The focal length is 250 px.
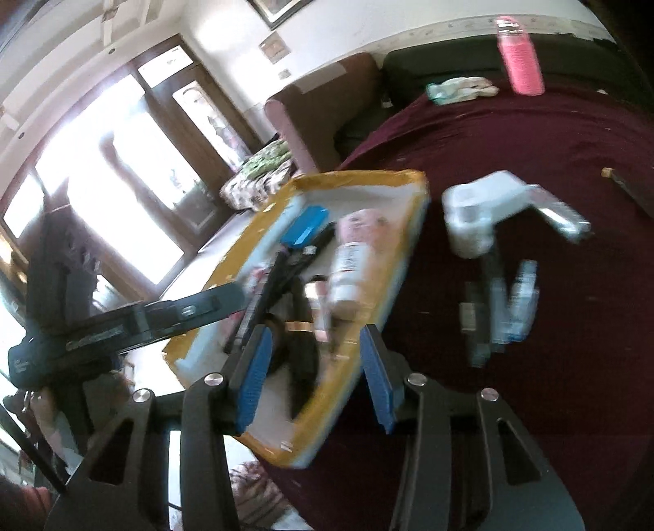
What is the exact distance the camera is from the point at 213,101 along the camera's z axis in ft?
7.54

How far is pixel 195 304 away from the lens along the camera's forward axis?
125 mm

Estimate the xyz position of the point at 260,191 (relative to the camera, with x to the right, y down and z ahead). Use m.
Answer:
(-0.432, -0.600, 1.884)

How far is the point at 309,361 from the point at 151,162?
111.25 inches

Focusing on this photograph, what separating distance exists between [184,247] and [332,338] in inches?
107.52

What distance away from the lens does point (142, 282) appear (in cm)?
223.0

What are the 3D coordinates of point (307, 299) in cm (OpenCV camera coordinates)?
(-0.6, 2.5, 20.2)

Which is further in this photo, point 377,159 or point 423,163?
point 377,159

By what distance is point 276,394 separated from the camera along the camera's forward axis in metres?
0.18

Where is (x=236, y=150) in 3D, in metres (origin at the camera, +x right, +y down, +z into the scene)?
(-0.930, -1.404, 2.657)

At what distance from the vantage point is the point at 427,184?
10.55 inches

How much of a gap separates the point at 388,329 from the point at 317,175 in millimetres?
218

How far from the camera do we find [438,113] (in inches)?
14.82

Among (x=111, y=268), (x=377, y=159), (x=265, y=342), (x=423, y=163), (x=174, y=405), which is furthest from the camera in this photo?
(x=111, y=268)

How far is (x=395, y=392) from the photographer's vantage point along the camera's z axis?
70 millimetres

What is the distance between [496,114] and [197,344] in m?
0.57

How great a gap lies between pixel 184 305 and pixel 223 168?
2.91 m

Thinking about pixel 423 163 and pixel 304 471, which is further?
pixel 423 163

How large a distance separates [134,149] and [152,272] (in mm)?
1362

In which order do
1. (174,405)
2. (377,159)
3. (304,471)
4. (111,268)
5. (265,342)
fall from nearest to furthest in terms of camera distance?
(174,405)
(265,342)
(304,471)
(377,159)
(111,268)

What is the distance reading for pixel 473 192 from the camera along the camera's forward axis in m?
0.15

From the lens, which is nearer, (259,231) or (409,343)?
(409,343)

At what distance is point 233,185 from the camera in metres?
2.21
